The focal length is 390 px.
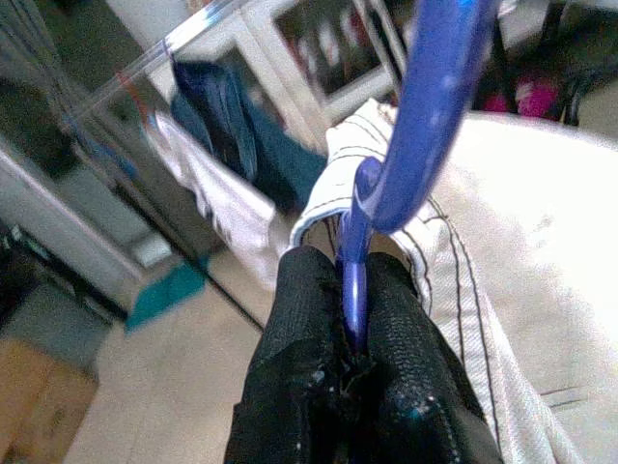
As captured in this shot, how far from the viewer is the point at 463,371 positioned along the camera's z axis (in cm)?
6.2

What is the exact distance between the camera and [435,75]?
0.050 meters

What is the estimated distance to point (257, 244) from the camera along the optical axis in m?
0.848

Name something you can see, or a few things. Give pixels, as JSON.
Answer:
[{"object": "blue-purple plastic hanger", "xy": [425, 105]}]

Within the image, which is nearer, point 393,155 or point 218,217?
point 393,155

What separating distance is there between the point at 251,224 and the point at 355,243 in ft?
2.493

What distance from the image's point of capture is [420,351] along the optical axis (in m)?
0.061

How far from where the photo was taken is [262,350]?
0.065 m

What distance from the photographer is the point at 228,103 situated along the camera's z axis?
762 millimetres

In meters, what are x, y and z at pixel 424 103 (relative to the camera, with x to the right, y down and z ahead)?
(0.015, -0.016, 0.052)

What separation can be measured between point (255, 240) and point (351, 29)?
711mm

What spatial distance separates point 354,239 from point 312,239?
0.113 feet

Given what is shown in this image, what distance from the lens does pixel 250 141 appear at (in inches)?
31.35

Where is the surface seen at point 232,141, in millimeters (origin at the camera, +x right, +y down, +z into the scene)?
(-158, -176, 809)

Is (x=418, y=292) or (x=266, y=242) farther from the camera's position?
(x=266, y=242)

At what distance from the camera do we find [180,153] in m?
0.819

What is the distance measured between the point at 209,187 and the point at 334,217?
0.765 metres
